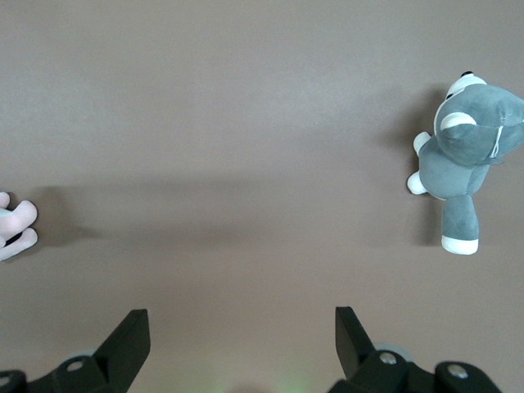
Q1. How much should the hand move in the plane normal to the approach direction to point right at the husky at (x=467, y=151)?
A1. right 29.9 centimetres / up 9.3 centimetres

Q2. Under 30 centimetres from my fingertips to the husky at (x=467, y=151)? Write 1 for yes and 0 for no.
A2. 0

